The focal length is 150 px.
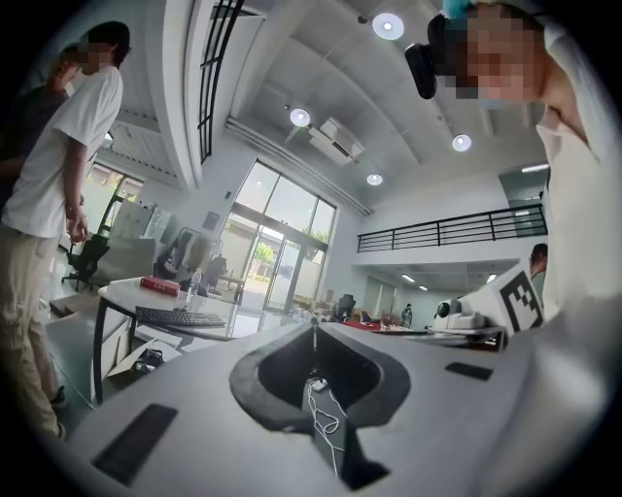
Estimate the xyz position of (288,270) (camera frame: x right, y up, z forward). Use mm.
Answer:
(-772, -625, 4531)

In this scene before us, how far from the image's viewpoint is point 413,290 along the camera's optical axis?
607.5 centimetres

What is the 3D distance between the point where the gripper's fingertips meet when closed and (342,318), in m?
4.433

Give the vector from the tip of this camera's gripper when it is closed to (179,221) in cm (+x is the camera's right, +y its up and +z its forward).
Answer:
(-316.2, 73.6, 261.3)

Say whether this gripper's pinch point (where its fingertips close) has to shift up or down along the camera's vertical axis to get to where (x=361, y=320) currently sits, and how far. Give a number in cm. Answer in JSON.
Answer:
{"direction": "down", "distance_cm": 146.9}

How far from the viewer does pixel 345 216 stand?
5692mm

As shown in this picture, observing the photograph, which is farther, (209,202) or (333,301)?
(333,301)

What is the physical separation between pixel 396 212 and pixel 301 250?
367.7cm

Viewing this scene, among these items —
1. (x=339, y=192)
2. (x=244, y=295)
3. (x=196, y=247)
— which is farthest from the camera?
(x=339, y=192)

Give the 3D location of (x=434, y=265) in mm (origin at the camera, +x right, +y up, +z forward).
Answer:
(3527, -433, 3501)

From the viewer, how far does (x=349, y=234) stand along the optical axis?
5668 mm

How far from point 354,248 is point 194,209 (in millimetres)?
5406

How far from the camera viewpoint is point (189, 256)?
8.376 feet

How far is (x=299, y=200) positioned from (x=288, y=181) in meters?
0.812

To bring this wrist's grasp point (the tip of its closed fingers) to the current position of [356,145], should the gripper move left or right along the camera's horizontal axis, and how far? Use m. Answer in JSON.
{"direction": "right", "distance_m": 1.277}

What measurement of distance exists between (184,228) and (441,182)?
7408 millimetres

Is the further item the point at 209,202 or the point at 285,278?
the point at 285,278

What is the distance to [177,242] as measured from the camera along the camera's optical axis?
2.546 m

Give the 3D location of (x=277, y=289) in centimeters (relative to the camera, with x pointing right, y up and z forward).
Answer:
(-106.7, -119.3, 428.4)

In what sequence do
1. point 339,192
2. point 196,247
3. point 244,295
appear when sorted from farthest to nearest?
point 339,192, point 244,295, point 196,247

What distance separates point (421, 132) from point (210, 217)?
6.450 m

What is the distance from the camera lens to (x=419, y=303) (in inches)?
222.01

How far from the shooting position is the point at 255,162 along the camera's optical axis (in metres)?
4.129

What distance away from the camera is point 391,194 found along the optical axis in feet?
17.057

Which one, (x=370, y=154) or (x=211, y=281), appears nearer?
(x=211, y=281)

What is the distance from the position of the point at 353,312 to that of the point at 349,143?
516.3 cm

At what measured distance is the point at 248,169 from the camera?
3838mm
